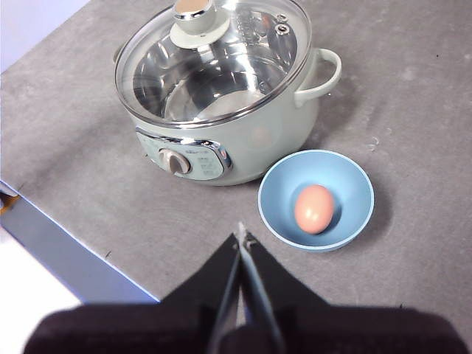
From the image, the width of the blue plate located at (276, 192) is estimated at 12 centimeters.
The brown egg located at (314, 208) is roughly 4 centimeters across.
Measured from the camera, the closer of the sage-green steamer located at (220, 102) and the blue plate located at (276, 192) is the blue plate.
